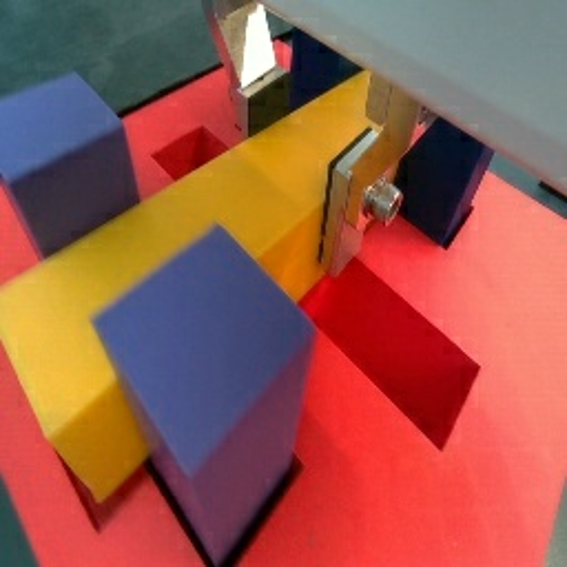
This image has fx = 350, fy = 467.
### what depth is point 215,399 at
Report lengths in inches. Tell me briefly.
Estimated at 2.3 inches.

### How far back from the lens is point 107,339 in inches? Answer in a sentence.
Point 107,339 sits about 2.5 inches away.

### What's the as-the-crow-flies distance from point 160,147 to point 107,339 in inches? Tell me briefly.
Close to 5.5 inches.

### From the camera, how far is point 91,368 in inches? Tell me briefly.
3.0 inches or so.

